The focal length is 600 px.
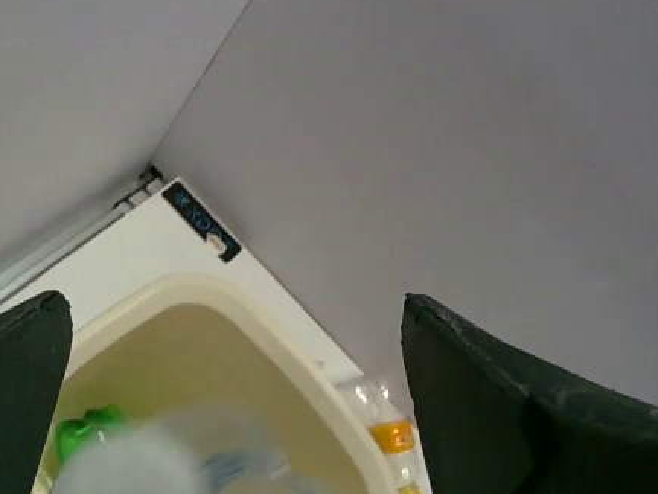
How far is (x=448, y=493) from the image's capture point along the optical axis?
11.5 cm

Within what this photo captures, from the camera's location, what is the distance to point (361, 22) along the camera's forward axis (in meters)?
0.482

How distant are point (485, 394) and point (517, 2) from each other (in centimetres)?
39.3

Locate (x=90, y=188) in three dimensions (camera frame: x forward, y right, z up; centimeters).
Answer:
(58.5, -24.3, 6.0)

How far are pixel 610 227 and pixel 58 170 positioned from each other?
441 millimetres

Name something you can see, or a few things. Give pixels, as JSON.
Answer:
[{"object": "green bottle", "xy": [90, 432]}]

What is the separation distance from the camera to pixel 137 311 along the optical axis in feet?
0.997

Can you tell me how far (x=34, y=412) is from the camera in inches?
4.73

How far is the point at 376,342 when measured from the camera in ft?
2.235

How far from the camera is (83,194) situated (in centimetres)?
58.5

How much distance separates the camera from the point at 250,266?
0.694m

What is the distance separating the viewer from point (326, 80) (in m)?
0.526

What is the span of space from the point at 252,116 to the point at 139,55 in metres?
0.177

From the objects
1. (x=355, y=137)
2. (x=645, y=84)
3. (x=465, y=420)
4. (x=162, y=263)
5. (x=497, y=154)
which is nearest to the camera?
(x=465, y=420)

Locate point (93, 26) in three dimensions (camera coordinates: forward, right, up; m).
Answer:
(0.336, -0.138, 0.130)

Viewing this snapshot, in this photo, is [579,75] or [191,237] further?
[191,237]

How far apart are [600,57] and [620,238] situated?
143 mm

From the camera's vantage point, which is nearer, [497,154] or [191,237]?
[497,154]
